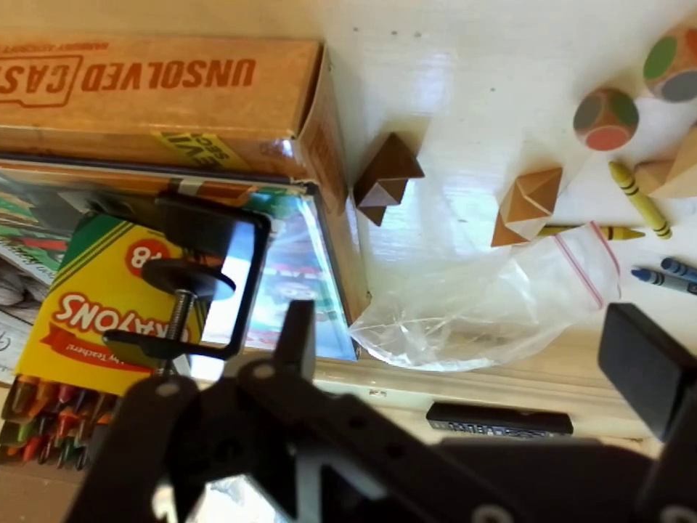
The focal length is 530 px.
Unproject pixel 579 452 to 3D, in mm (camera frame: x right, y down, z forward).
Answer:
(41, 34, 93)

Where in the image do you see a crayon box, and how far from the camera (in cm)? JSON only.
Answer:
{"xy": [99, 313], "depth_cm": 25.6}

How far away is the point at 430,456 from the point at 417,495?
11 mm

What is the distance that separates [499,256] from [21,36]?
11.89 inches

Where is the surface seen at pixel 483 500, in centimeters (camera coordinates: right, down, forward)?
(1.8, 3.2, 7.2)

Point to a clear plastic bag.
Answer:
[482, 313]

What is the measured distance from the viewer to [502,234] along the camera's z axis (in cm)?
31.9

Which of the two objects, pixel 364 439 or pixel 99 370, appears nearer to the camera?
pixel 364 439

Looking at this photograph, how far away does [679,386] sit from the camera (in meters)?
0.122

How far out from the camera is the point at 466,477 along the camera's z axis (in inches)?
2.98

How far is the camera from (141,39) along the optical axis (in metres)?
0.236

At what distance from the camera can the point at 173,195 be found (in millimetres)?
243

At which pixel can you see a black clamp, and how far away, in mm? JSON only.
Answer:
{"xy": [250, 283], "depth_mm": 244}

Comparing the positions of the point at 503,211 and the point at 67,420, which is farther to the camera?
the point at 503,211

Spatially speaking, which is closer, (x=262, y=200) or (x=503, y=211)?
(x=262, y=200)

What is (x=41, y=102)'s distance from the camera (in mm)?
226

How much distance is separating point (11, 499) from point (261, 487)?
0.763ft

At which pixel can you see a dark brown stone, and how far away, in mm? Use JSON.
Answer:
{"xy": [390, 173], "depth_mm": 276}

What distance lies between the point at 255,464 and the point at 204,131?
0.458 ft

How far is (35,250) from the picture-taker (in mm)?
340

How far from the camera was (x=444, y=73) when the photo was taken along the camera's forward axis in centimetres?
23.4
